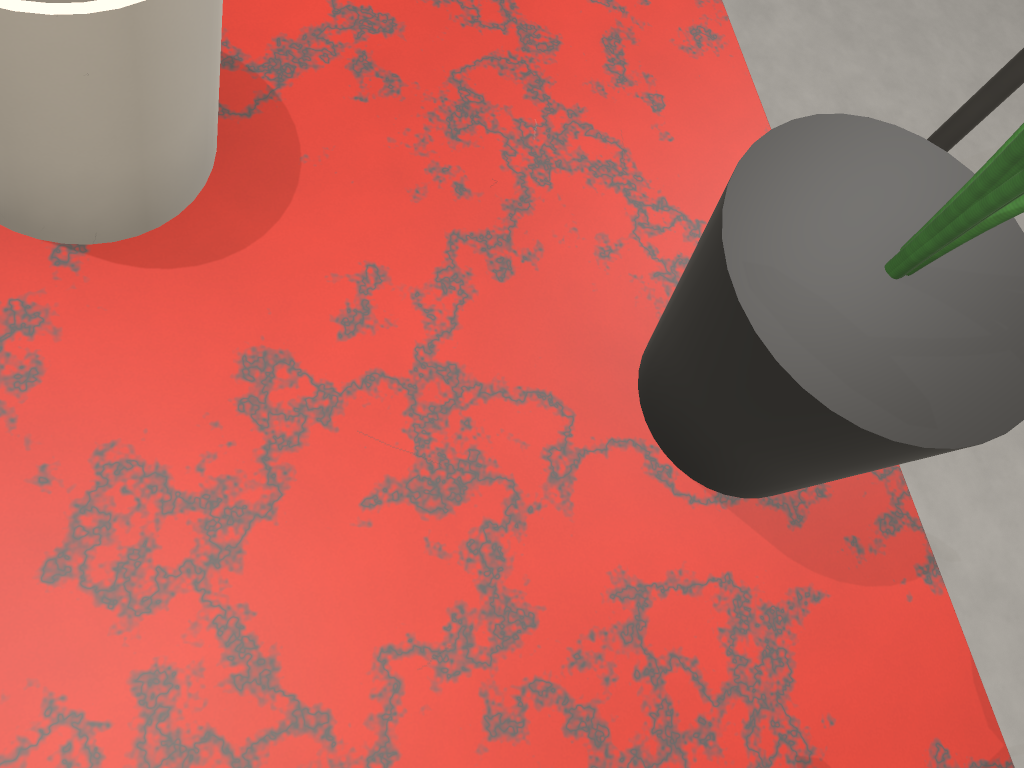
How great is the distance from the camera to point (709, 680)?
285mm

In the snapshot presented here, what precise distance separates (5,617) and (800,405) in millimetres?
195

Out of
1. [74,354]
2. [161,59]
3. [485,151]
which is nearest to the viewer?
[161,59]

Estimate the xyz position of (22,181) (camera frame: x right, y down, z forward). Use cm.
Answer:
(-12.4, -5.1, 25.6)

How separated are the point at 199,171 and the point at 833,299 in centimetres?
17.9

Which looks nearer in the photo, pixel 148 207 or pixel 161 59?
pixel 161 59

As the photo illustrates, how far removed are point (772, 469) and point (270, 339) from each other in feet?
0.475

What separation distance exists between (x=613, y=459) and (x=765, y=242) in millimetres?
89

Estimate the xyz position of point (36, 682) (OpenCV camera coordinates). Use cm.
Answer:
(-11.2, 7.0, 23.8)

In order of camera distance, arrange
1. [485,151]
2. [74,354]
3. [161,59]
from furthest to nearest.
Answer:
[485,151], [74,354], [161,59]

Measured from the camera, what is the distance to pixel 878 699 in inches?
11.72

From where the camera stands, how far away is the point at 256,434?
276 millimetres

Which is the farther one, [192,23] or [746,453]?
[746,453]

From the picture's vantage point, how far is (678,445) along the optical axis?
299mm

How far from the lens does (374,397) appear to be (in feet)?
0.953

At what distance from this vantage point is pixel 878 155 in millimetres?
266

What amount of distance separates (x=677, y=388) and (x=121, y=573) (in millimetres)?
154

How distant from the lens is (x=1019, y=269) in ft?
0.865

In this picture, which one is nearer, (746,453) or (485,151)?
(746,453)

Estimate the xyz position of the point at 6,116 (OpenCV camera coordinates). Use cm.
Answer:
(-11.7, -6.2, 23.3)

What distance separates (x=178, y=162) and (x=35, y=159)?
0.037 metres

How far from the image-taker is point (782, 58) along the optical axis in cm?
138.2

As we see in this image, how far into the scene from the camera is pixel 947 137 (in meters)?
1.174
